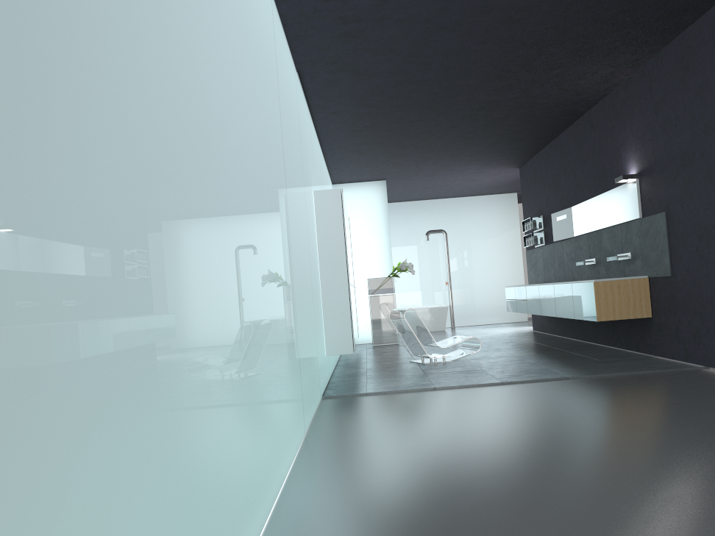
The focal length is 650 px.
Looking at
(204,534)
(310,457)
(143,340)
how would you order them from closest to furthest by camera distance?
(143,340) < (204,534) < (310,457)

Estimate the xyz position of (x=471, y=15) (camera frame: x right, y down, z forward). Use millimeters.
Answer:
(1122, -2488, 6484)

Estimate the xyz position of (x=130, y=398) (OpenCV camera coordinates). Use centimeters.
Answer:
(-57, 32, 162)

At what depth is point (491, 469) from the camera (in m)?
4.00

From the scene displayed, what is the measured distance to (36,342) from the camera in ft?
3.91

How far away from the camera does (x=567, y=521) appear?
3024mm

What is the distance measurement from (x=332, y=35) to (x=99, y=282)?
18.9 ft

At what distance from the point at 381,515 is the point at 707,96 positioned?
597 cm

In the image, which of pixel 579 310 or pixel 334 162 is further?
pixel 334 162

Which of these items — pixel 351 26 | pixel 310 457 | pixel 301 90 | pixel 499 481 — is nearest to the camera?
pixel 499 481

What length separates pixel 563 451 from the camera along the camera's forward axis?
14.1 feet

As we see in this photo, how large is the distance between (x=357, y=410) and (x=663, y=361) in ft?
13.8

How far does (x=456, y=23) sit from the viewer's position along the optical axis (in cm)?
665

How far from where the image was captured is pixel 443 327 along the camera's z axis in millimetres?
17726

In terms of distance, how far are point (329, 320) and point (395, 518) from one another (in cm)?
547

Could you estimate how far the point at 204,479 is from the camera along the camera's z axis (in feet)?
7.31

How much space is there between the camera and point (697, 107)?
7.15 m

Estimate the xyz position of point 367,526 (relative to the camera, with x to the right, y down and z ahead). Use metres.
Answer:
(0.05, 1.27, 3.17)

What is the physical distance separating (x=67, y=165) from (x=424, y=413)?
16.5 feet

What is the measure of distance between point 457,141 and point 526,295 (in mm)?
3198

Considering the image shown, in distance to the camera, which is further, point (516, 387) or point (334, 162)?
point (334, 162)

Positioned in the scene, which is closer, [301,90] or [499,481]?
[499,481]

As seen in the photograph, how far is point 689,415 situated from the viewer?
16.6 ft
